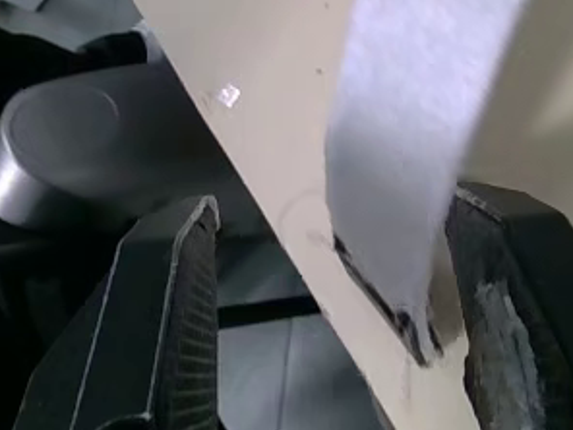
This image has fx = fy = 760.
### Point column 196, row 256 is how far from the camera?
8.6 cm

### Point column 366, row 289 is how far from the camera?
13.3 cm

### The loose strap at column 426, row 55 is how far from the camera?
9.7 cm

### Point column 59, row 419 is how far from the camera?
6.4 cm

### Point column 399, row 142 is how far from the camera?
10.6 cm

### Point column 401, row 341 is how far from the camera?
12.7 cm

### Of point column 424, row 357 and point column 477, row 16, which sits deeper in the scene?
point column 424, row 357

